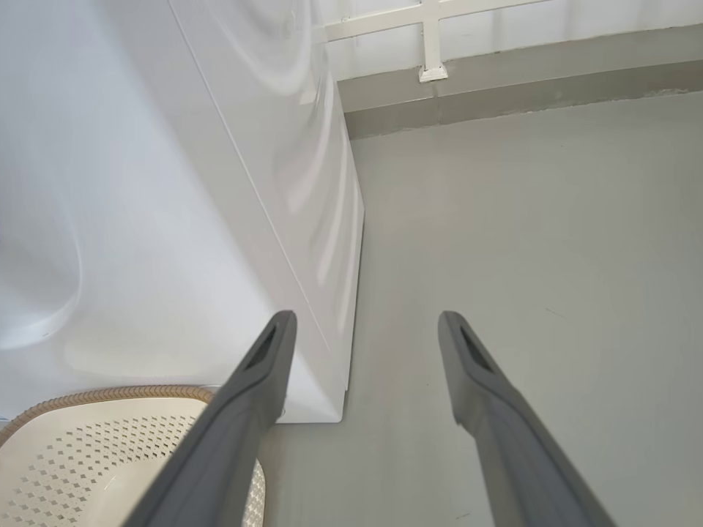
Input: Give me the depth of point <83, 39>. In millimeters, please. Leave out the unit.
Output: 134
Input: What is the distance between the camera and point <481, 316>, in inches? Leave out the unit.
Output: 19.3
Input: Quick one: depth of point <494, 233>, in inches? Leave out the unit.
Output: 23.1
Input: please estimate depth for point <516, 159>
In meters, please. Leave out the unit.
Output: 0.705
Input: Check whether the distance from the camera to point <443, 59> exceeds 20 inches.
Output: yep
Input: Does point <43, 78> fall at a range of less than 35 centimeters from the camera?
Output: yep
